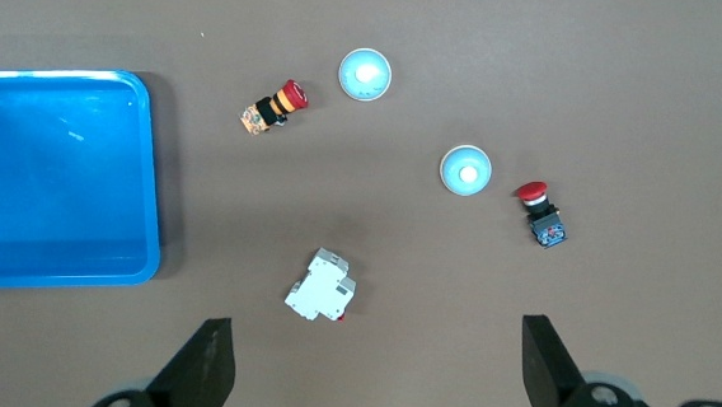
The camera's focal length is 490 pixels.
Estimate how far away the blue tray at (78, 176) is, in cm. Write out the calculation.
Real span ≈ 26.1 cm
Edge pixels: (80, 71), (80, 284)
Span in pixels = 284 - 71 = 213 px
Depth = focal length * real span / span in pixels = 490 * 26.1 / 213 = 60.0 cm
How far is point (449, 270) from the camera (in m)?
0.644
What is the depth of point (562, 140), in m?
0.626
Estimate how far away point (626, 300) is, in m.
0.653
